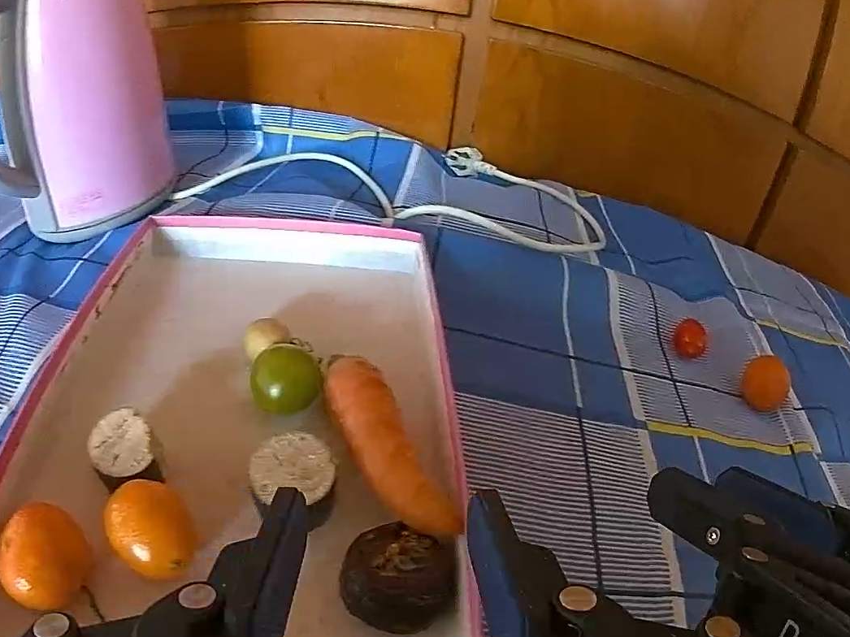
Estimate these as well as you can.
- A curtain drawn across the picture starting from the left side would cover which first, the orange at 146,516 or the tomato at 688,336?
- the orange
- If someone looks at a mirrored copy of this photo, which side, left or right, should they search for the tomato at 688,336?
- left
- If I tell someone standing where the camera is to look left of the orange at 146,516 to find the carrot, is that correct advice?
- no
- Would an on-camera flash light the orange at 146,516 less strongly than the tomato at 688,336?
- no
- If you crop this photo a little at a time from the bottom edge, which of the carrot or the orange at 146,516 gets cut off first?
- the orange
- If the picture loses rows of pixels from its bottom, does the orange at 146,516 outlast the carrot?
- no
